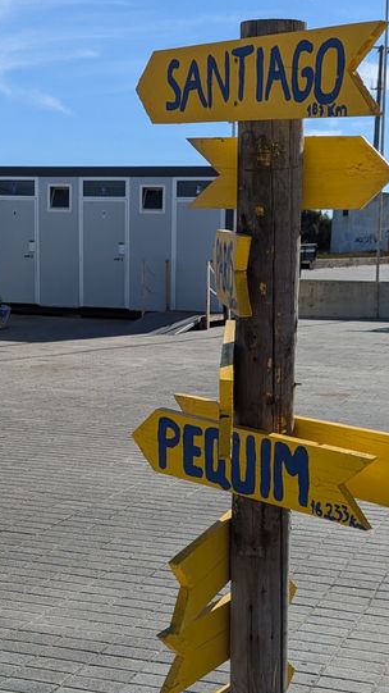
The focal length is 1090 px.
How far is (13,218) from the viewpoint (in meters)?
27.3

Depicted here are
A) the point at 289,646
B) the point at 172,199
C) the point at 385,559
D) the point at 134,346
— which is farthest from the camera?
the point at 172,199

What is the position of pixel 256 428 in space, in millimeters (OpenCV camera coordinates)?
(139, 184, 2443)

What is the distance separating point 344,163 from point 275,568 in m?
0.92

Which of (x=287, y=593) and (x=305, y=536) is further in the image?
(x=305, y=536)

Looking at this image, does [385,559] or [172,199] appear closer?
[385,559]

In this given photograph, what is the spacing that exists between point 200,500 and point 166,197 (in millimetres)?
18593

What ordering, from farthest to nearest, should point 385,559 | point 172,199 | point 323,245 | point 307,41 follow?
point 323,245
point 172,199
point 385,559
point 307,41

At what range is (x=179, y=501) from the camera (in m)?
8.16

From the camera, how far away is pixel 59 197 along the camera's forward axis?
27.1 meters

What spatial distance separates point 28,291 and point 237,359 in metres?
25.6

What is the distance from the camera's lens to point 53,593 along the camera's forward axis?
19.5 feet

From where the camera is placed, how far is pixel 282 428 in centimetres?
244

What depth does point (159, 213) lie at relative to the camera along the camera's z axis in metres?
26.3

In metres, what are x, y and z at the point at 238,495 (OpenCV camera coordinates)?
(0.10, 0.34, 2.46)

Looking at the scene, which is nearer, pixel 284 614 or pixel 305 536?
pixel 284 614

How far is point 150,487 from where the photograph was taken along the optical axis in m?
8.61

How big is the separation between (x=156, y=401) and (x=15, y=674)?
327 inches

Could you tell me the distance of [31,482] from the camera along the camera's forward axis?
8735 millimetres

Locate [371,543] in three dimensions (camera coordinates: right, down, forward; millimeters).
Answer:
(1190, 1319, 7205)

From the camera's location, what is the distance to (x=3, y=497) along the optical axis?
819cm

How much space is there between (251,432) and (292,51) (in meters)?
0.79

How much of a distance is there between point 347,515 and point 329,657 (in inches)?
121
